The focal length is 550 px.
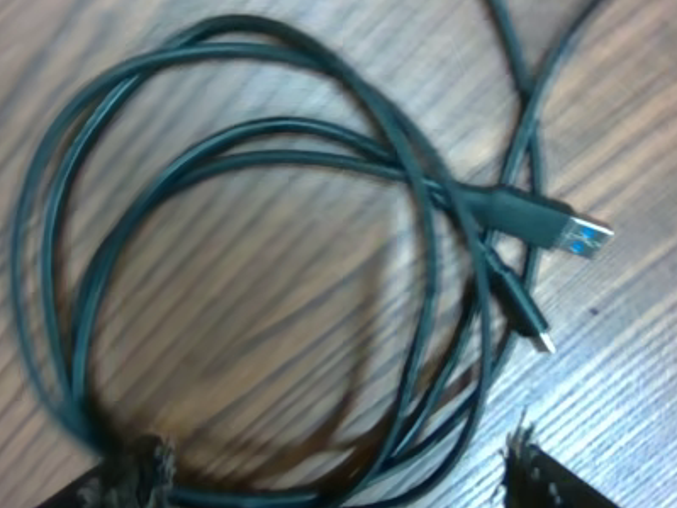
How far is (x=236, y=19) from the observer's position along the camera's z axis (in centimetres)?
16.7

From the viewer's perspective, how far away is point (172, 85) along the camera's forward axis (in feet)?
0.558

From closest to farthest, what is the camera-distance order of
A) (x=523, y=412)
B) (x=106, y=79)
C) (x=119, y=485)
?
(x=119, y=485), (x=106, y=79), (x=523, y=412)

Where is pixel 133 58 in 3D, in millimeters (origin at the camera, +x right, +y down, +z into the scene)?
(-61, -58, 165)

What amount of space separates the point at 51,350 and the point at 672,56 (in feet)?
0.720

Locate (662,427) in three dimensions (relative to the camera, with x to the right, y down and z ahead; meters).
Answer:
(0.114, 0.061, 0.189)

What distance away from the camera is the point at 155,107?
17.1cm

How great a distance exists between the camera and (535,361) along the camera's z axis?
18.4 centimetres

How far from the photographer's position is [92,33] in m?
0.168

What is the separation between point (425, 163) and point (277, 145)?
0.153 feet

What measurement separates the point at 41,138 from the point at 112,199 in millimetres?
28

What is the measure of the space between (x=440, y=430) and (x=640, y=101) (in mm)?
125

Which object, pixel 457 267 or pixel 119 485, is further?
pixel 457 267

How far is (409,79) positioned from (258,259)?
0.074 meters

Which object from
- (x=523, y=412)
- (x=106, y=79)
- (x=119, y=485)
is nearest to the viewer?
(x=119, y=485)

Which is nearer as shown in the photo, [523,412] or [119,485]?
[119,485]

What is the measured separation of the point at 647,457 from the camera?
19.0 centimetres

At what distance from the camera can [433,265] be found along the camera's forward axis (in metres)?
0.177

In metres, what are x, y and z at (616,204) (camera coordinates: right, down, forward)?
(0.091, -0.016, 0.179)

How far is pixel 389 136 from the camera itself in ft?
0.552

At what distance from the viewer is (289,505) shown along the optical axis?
18.5cm

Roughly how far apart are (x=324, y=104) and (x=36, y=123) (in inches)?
3.48

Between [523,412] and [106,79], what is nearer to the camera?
[106,79]
